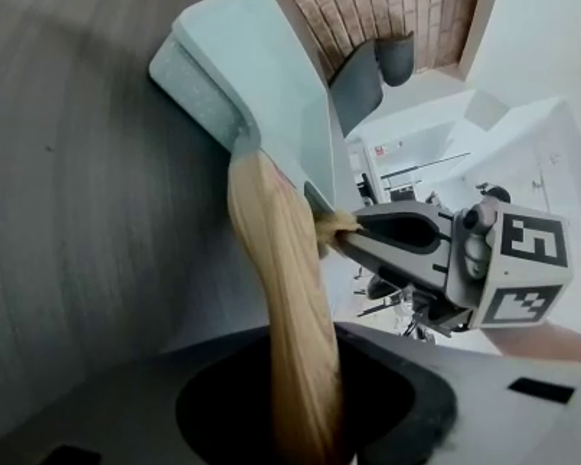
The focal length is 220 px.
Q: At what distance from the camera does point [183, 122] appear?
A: approximately 11.3 cm
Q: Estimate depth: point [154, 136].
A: approximately 8.4 cm
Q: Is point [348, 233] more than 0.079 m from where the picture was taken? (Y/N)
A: Y
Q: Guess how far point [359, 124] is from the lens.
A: approximately 107.6 cm
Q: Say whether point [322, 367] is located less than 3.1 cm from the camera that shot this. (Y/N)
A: N
